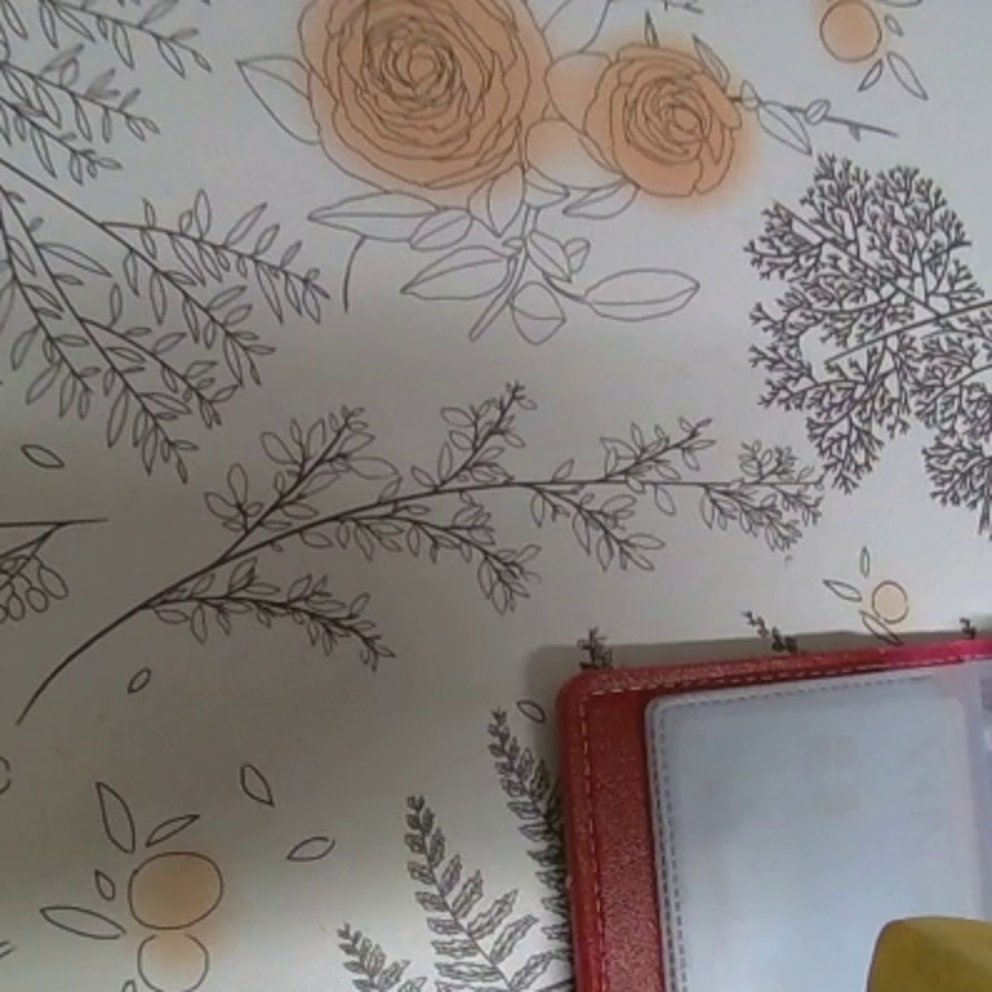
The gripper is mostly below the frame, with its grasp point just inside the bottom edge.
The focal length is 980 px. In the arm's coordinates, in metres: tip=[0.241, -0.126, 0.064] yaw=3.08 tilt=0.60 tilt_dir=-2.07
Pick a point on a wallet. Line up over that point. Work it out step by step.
Wallet: pixel (780, 805)
Spot straight below the gripper: (363, 865)
Offset right in the image ≈ 0.067 m
Offset up in the image ≈ 0.005 m
Image right, in the arm's axes = (cos(yaw), sin(yaw)) = (cos(3.08), sin(3.08)) = (-0.998, 0.062)
Image up, in the arm's axes = (-sin(yaw), cos(yaw)) = (-0.062, -0.998)
Move = offset right · image right + offset up · image up = 0.067 · (-0.998, 0.062) + 0.005 · (-0.062, -0.998) = (-0.067, -0.001) m
Target = tip + move = (0.241, -0.126) + (-0.067, -0.001) = (0.174, -0.127) m
Length of the move = √((-0.067)² + (-0.001)²) = 0.067 m
Already lined up (within 0.02 m)? 0.067 ≥ 0.02, so no
